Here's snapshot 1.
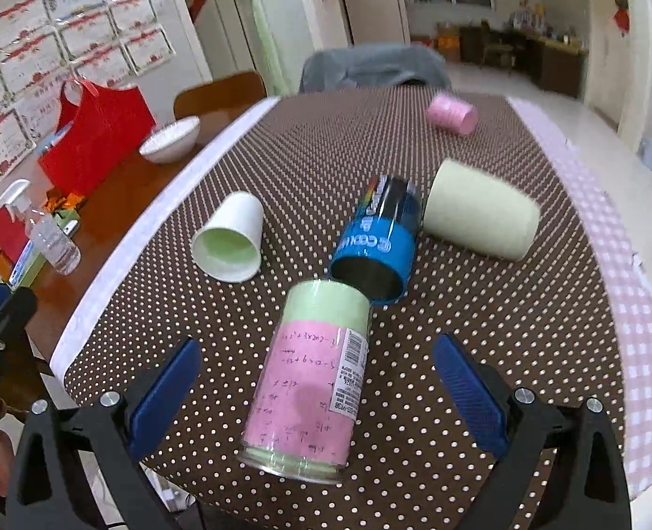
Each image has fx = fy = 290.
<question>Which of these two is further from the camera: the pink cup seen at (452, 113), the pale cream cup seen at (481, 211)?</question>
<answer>pink cup</answer>
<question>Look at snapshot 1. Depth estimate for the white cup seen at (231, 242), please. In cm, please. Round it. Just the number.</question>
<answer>30</answer>
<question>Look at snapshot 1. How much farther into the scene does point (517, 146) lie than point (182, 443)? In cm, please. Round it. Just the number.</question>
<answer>19</answer>
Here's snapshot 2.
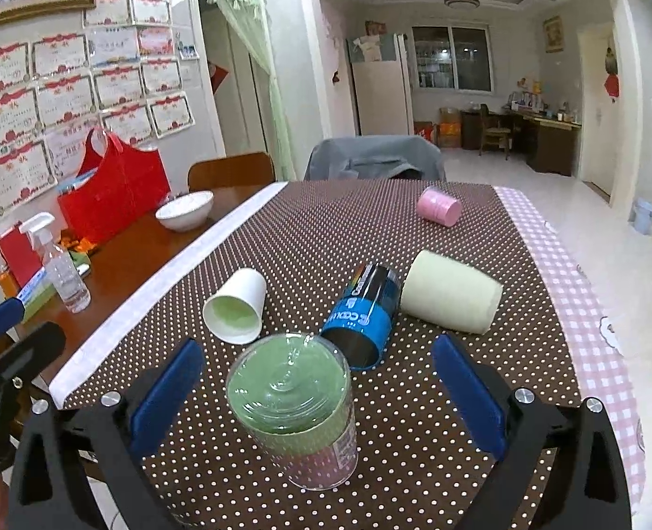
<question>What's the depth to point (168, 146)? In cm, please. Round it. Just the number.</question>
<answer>117</answer>
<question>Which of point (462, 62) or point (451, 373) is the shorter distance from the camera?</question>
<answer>point (451, 373)</answer>
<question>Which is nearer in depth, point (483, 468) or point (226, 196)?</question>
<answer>point (483, 468)</answer>
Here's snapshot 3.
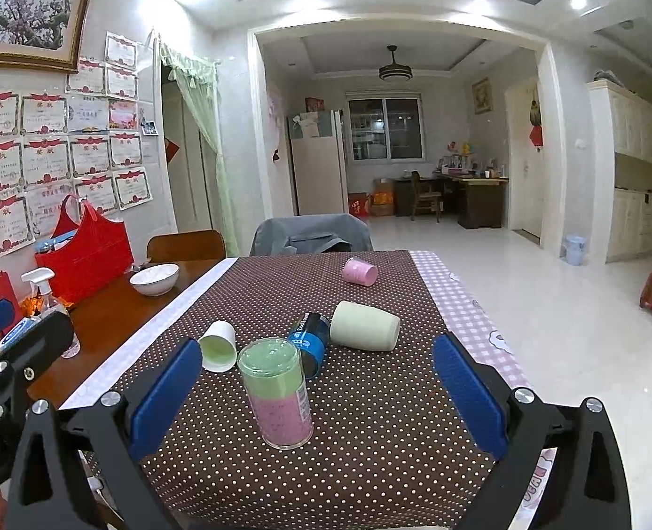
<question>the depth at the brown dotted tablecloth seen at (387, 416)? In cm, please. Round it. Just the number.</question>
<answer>34</answer>
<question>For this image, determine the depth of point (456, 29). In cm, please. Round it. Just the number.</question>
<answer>193</answer>
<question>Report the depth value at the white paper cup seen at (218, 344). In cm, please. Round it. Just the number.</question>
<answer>46</answer>
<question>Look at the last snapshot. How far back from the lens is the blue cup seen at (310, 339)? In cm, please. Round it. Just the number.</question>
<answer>43</answer>
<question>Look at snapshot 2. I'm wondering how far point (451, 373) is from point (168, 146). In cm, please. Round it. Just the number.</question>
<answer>147</answer>
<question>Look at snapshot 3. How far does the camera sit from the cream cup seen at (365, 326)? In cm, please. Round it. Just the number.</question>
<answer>46</answer>
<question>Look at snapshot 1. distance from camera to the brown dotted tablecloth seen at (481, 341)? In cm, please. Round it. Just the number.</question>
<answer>21</answer>
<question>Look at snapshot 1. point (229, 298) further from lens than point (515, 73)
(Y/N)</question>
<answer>N.</answer>
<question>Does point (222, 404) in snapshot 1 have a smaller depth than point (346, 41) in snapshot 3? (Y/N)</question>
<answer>Y.</answer>
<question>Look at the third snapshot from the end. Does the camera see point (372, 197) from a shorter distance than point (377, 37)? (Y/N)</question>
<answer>Y.</answer>
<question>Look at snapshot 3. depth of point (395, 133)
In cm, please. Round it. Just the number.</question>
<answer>475</answer>
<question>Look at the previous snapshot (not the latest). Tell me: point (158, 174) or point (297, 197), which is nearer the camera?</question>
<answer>point (297, 197)</answer>
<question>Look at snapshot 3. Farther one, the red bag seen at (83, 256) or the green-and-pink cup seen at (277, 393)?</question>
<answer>red bag</answer>
